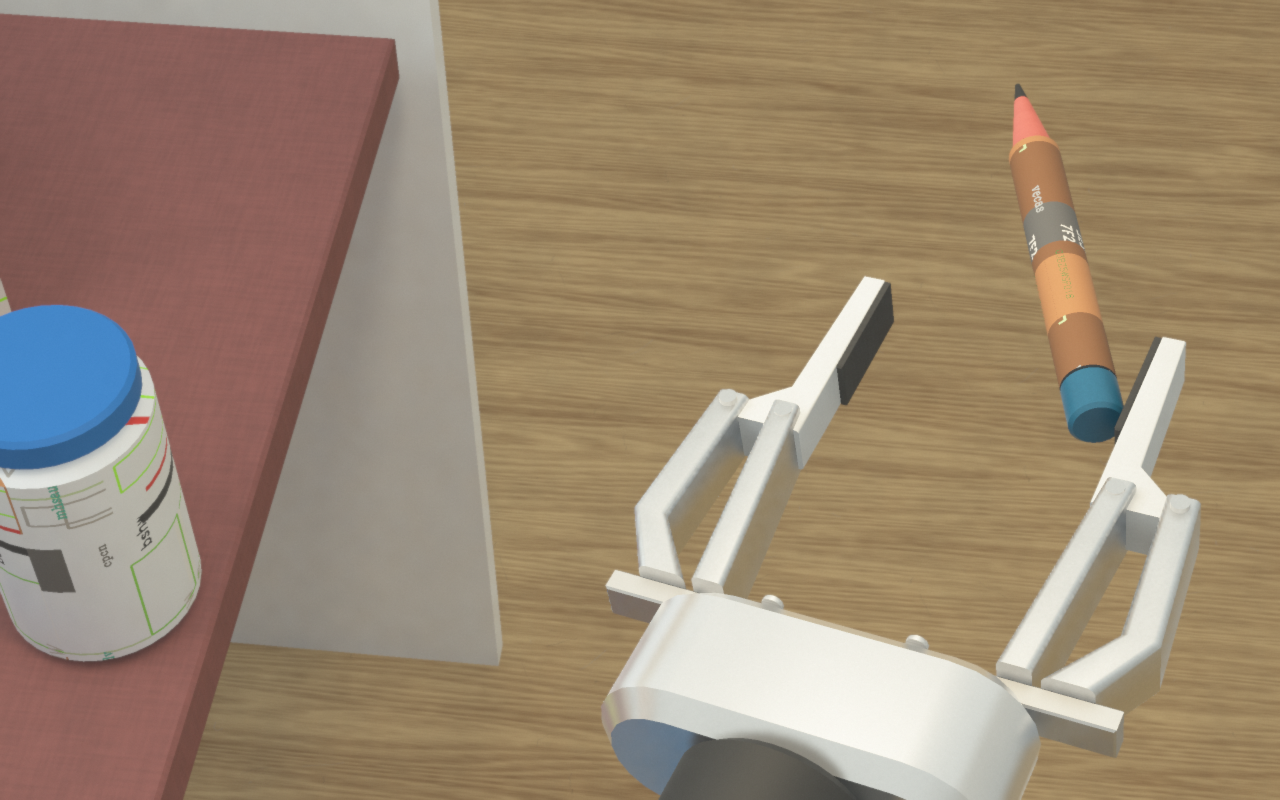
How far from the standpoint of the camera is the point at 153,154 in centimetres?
105.7

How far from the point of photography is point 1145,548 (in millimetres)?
486

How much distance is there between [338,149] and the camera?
1.059 metres

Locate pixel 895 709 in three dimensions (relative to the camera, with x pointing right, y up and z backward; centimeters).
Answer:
(5.3, -6.4, -43.3)

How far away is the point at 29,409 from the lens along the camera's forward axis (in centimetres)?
76.1

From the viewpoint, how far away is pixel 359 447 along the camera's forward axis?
1.447 metres

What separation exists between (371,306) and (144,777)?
0.569 m

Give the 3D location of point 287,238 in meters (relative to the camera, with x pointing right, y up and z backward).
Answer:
(-0.171, 0.078, -1.015)

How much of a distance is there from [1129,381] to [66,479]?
1231 mm

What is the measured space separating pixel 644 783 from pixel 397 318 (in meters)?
0.903

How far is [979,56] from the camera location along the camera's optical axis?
212.0 centimetres

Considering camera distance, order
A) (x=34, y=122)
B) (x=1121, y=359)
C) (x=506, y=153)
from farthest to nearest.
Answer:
1. (x=506, y=153)
2. (x=1121, y=359)
3. (x=34, y=122)

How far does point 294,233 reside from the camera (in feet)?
3.337

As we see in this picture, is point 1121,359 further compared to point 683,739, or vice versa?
point 1121,359

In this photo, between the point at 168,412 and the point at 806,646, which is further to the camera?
the point at 168,412

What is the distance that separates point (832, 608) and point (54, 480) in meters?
0.976

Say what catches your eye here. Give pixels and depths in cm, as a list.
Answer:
- jar [87,490]: 77.0 cm

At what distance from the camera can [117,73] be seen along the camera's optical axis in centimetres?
110.1
